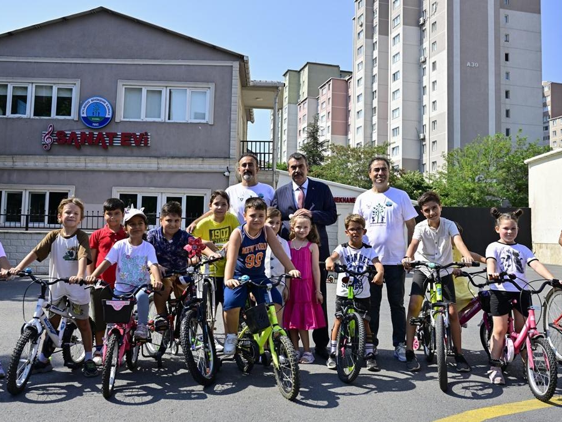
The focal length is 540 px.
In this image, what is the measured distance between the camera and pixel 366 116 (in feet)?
253

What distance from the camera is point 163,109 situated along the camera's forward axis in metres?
18.9

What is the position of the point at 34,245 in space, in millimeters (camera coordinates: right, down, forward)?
(-7426, 1024, 16373)

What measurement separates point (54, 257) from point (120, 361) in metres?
1.34

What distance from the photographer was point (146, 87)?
1898 centimetres

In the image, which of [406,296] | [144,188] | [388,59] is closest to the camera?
[406,296]

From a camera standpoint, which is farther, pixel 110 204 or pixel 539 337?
pixel 110 204

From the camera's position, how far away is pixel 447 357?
5.59 meters

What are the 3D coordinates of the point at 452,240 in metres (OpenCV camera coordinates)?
(1.82, 0.31, 5.77)

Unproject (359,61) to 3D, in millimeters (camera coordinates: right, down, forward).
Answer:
(11425, -21883, 79480)

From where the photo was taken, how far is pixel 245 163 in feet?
21.9

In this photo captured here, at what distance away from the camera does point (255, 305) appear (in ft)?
16.6

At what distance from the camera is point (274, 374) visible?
5129mm

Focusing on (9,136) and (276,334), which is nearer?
(276,334)

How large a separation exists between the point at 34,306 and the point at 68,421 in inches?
257

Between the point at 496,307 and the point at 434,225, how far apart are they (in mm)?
1105

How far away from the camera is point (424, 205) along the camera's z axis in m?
5.80

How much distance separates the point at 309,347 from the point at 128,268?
2.34 m

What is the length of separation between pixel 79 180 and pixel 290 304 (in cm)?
1480

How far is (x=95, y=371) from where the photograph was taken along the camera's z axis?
526 cm

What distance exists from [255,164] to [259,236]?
1606mm

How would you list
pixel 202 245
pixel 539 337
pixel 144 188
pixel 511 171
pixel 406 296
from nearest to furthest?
1. pixel 539 337
2. pixel 202 245
3. pixel 406 296
4. pixel 144 188
5. pixel 511 171

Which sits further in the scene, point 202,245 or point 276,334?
point 202,245
